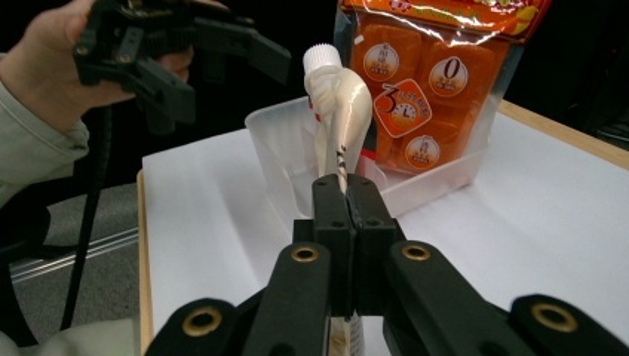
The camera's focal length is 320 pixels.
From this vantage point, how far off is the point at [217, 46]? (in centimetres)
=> 24.8
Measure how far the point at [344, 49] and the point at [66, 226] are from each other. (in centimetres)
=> 151.9
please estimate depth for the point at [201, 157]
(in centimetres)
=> 44.8
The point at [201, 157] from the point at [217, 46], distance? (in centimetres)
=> 22.9
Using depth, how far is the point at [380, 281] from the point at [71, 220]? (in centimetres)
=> 168.5
